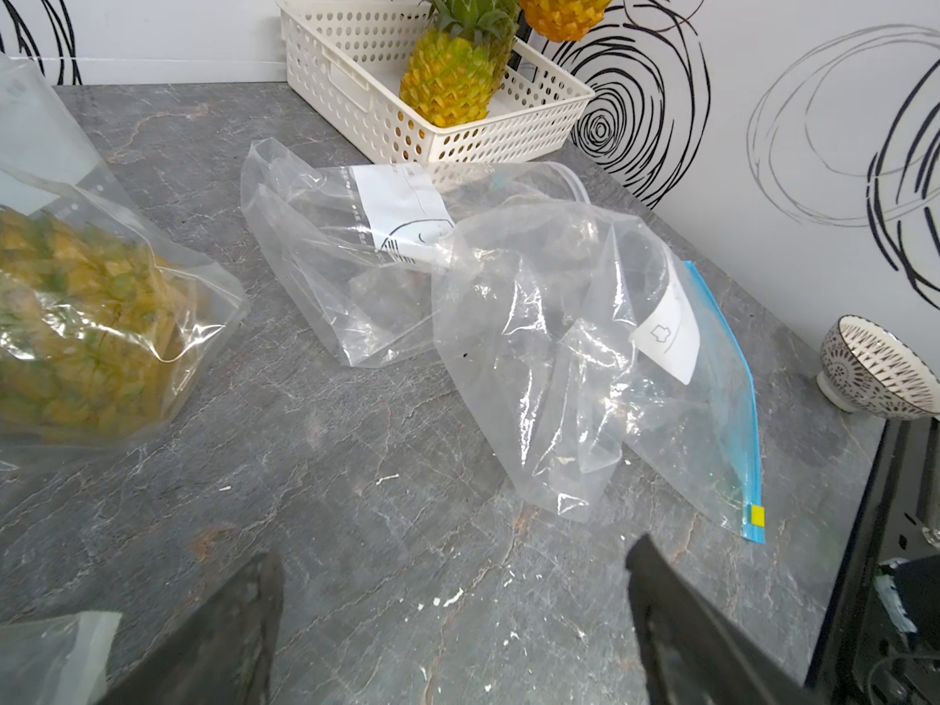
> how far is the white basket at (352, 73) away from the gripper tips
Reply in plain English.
From the fingertips, the distance to the white basket comes to 442 millimetres.
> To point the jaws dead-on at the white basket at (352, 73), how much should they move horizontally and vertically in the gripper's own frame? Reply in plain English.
The alignment correction needed for the white basket at (352, 73) in the end effector's frame is 97 millimetres left and 112 millimetres up.
